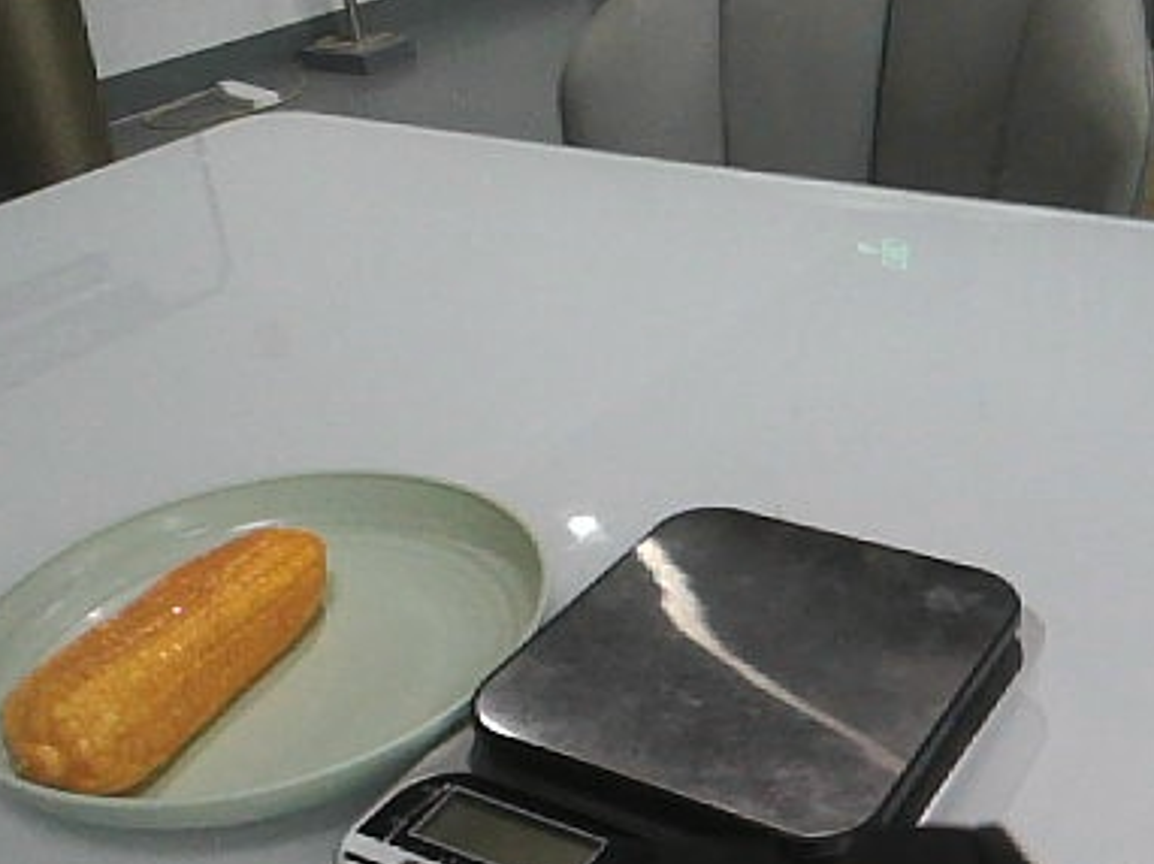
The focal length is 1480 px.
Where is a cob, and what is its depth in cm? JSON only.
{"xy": [104, 714], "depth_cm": 45.1}
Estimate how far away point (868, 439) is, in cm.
66.2
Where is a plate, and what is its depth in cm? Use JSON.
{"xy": [433, 569], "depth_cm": 56.9}
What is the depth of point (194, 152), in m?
1.093
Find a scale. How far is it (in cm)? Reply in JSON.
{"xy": [768, 678], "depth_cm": 45.0}
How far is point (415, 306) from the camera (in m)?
0.821
